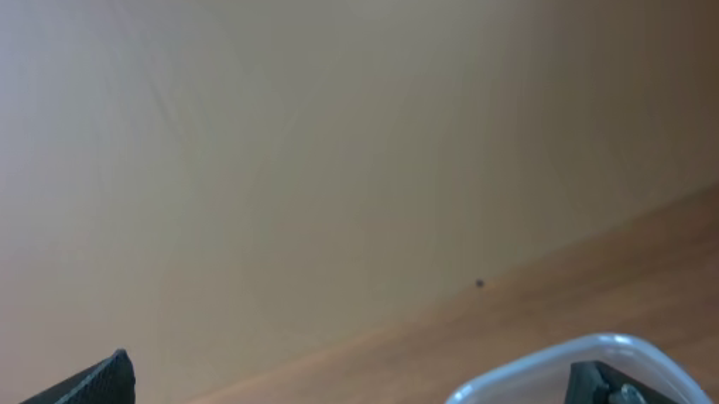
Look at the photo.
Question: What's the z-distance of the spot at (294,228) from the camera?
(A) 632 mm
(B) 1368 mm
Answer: A

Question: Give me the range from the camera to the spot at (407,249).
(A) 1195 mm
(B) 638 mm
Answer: B

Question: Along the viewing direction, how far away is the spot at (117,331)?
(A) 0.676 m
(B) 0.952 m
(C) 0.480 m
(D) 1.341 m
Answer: A

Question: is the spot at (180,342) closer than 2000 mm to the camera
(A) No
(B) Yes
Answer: B

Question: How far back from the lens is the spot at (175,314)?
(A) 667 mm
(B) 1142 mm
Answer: A

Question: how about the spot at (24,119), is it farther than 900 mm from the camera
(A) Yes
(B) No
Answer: B

